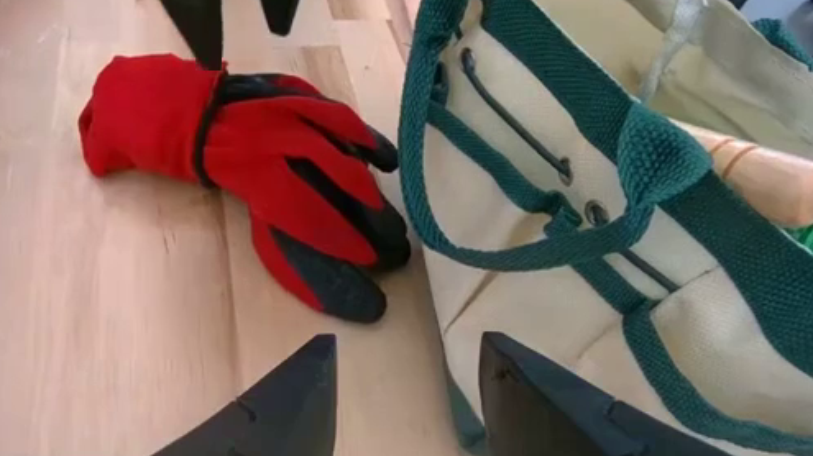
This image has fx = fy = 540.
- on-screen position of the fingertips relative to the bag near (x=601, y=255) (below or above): below
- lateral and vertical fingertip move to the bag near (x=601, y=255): right 5.9cm; up 0.4cm
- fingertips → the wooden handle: 10.4cm
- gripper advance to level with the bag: 4.9cm
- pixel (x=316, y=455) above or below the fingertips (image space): below
